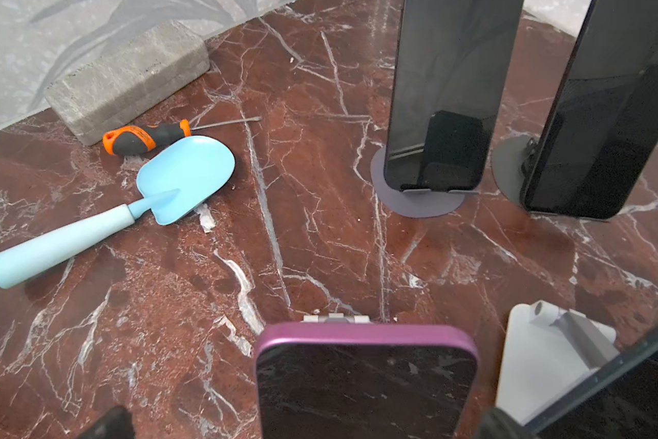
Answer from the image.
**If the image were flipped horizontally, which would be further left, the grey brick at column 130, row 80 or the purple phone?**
the purple phone

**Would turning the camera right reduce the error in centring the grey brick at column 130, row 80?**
no

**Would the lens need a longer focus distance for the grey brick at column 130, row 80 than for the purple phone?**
yes

